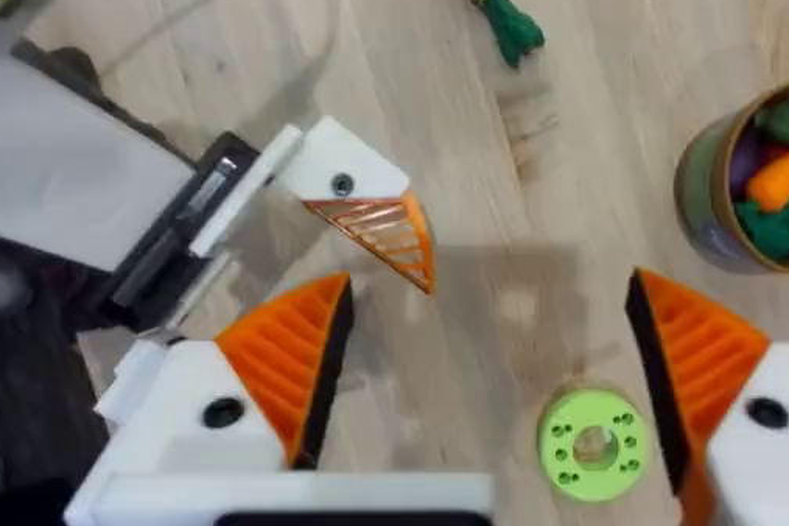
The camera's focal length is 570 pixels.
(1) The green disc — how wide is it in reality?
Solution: That'd be about 9.2cm.
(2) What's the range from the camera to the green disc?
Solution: I'd estimate 45.8cm.
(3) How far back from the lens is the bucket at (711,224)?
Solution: It's 41.7cm away.
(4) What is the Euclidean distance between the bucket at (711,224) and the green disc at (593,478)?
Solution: Around 22.0cm.
